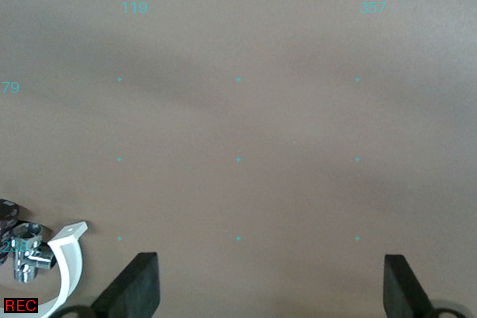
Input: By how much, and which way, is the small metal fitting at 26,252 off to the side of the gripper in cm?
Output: 24.3 to the left
